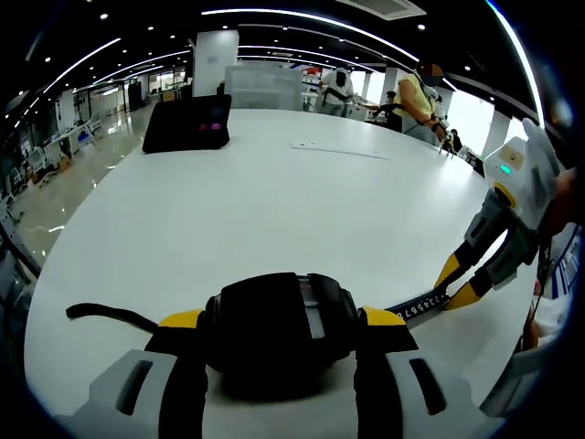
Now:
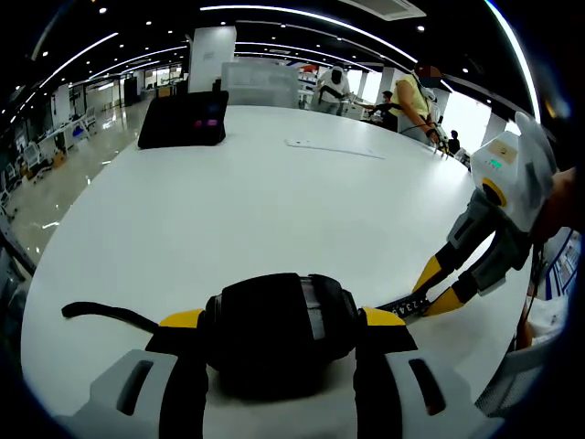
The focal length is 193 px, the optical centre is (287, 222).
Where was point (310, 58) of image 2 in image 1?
[312, 61]
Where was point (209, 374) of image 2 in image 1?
[210, 375]
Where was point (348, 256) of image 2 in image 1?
[353, 257]
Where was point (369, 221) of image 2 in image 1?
[374, 222]
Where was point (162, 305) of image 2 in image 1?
[164, 307]
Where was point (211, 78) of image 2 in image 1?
[215, 82]
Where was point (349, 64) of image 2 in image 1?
[352, 65]
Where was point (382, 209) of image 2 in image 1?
[387, 210]
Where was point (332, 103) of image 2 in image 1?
[336, 105]
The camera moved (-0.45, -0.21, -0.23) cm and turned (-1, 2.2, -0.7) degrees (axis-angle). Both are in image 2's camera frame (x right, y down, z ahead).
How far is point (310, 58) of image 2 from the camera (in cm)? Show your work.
Same point in image 1: (312, 61)
Lens distortion: too large to triangulate
Depth by eye ≈ 455.5 cm
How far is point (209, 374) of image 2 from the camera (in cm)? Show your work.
Same point in image 1: (210, 375)
Lens distortion: too large to triangulate
Depth by eye ≈ 10.0 cm
